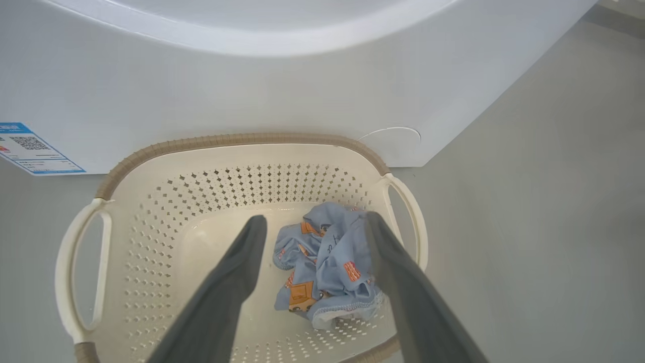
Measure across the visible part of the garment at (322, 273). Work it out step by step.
Real size ≈ 14.3 cm
Endpoints: (310, 210), (333, 326)
Apparent size = √((333 − 310)² + (326 − 210)²) = 118 px
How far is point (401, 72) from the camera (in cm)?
24.6
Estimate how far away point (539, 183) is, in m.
0.516
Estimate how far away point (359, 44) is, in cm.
21.5
